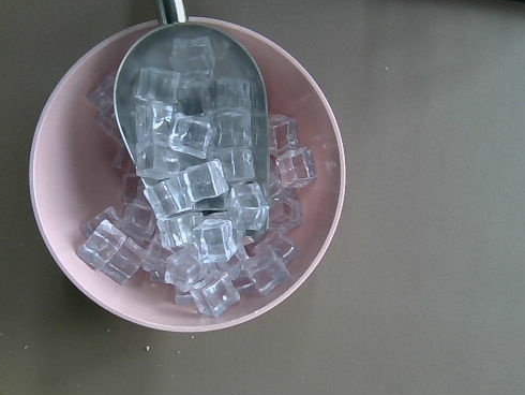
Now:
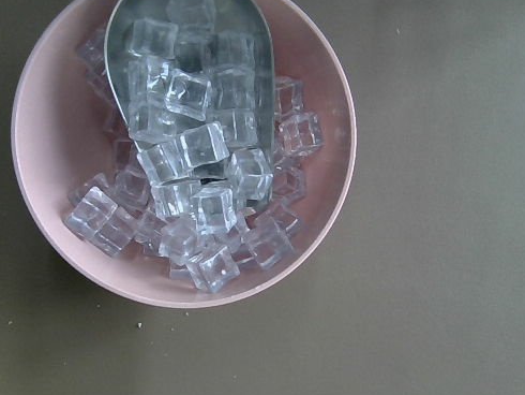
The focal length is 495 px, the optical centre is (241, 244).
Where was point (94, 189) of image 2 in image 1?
[105, 222]
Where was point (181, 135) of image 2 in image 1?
[184, 172]
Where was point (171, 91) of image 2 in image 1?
[175, 133]
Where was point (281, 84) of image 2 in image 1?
[277, 122]
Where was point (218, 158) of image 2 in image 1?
[217, 192]
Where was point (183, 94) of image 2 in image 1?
[185, 136]
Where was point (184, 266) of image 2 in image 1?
[188, 292]
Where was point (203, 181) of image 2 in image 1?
[204, 213]
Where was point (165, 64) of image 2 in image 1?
[169, 108]
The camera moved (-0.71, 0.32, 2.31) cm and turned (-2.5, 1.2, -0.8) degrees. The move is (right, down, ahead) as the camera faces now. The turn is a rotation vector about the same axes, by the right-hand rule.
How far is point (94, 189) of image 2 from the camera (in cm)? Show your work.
Same point in image 1: (105, 222)
Lens distortion: small
With the camera's turn undone = (105, 222) rotated by (2.5, -1.2, 0.8) degrees = (94, 198)
Shift in y = 198 - 189 = 9 px, too small to triangulate
Depth by eye ≈ 32.0 cm
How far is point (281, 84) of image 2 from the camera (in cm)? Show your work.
Same point in image 1: (277, 122)
Lens distortion: small
With the camera's turn undone = (277, 122) rotated by (2.5, -1.2, 0.8) degrees = (269, 99)
Shift in y = 99 - 84 = 15 px
Pixels from centre = 99 - 244 = -145 px
Depth = (focal length * move down - pixels from centre * move ahead) / shift = (495 * 0.32 - (-145) * 2.31) / 15 = (158.4 - (-334.95)) / 15 = 493.35 / 15 = 32.9 cm
